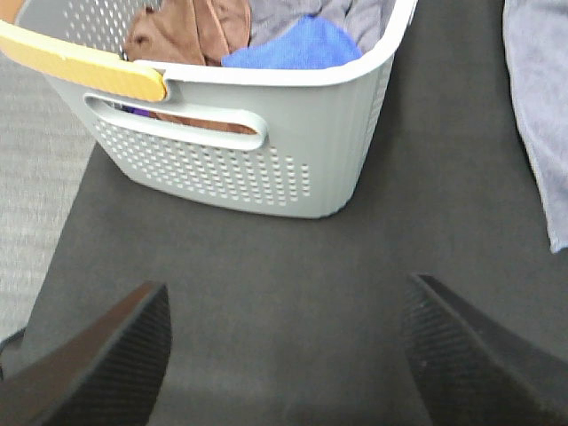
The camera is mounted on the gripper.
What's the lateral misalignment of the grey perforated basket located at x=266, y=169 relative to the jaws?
0.3 inches left.
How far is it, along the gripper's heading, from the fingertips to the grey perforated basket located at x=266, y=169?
About 7.9 inches.
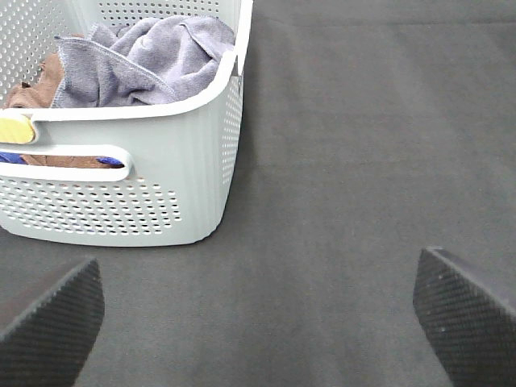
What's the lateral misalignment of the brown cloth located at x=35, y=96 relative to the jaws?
9.5 inches left.
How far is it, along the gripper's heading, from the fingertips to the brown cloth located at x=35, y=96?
About 13.9 inches.
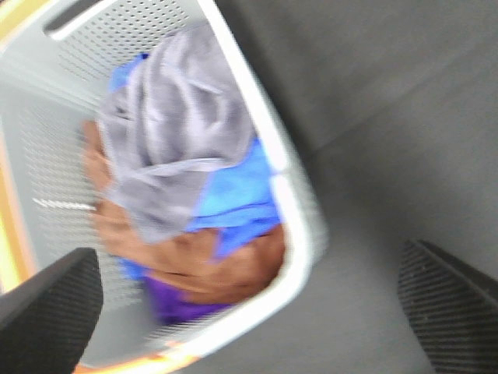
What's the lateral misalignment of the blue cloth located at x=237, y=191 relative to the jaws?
0.3 inches left.
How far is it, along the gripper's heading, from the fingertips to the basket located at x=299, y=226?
About 5.1 inches.
